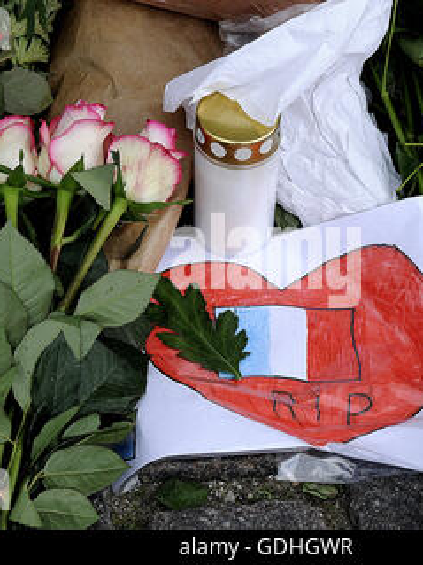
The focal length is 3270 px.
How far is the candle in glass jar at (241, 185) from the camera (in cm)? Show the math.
Edges: (220, 92), (220, 256)
Actual span ≈ 12.3 cm
Span in the image = 256 - 92 = 164 px
Depth = focal length * actual span / span in the image = 3270 * 12.3 / 164 = 245.2 cm
